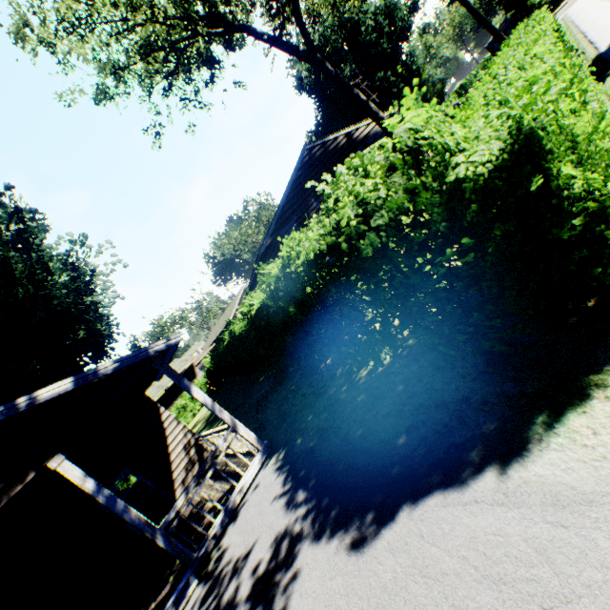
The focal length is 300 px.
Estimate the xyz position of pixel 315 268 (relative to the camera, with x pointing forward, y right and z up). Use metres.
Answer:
(5.04, 0.17, 0.61)

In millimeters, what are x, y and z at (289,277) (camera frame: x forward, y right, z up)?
(5242, -270, 467)

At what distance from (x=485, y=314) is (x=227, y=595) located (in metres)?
5.67

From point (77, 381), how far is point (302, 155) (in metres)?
15.4

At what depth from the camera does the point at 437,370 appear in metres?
4.64

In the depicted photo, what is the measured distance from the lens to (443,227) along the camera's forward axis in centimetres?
304

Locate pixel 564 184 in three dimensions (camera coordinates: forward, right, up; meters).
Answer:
(2.68, 2.28, 1.06)

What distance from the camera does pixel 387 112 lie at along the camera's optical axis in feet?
60.9

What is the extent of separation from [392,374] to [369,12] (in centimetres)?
7395

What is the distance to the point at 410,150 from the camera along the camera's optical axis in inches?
133

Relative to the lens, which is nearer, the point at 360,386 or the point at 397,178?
the point at 397,178

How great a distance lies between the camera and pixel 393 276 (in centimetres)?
403

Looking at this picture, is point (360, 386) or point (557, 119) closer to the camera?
point (557, 119)

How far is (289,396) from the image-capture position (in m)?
9.78

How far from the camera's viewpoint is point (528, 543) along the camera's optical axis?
7.41 ft

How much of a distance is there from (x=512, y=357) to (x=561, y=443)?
49.1 inches

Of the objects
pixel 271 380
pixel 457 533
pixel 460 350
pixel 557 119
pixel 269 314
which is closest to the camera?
pixel 457 533

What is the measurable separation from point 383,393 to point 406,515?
2.26 m

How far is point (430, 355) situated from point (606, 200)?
118 inches

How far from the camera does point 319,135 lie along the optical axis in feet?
221

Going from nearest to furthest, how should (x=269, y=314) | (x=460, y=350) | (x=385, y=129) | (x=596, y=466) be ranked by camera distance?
(x=596, y=466)
(x=460, y=350)
(x=269, y=314)
(x=385, y=129)

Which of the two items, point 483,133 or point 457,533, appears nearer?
point 457,533

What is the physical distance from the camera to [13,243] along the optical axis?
12.3 meters
